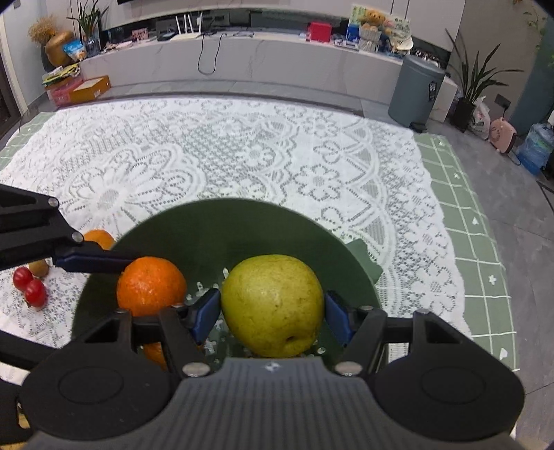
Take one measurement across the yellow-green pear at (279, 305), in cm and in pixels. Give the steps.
Actual size ≈ 5.4 cm
Endpoints: (222, 308), (324, 304)
Apparent size = sqrt((324 - 222)^2 + (308 - 304)^2) = 102 px
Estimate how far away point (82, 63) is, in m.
1.349
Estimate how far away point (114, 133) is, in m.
0.391
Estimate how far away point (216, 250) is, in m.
0.206
